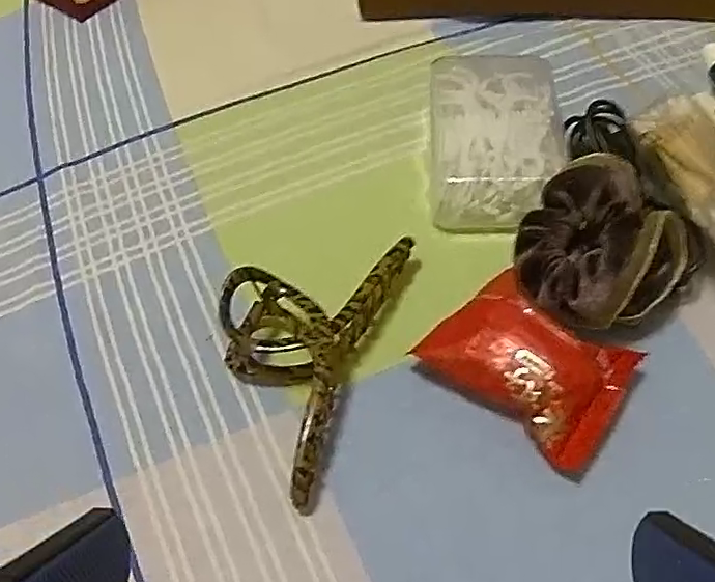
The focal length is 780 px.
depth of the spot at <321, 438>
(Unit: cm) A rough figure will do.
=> 26
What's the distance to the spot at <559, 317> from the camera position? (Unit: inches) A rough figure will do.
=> 11
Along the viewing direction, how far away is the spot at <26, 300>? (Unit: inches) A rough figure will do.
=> 12
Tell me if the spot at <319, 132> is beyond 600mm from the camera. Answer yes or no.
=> No
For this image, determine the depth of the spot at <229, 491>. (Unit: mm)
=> 257
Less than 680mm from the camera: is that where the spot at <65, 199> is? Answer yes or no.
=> Yes
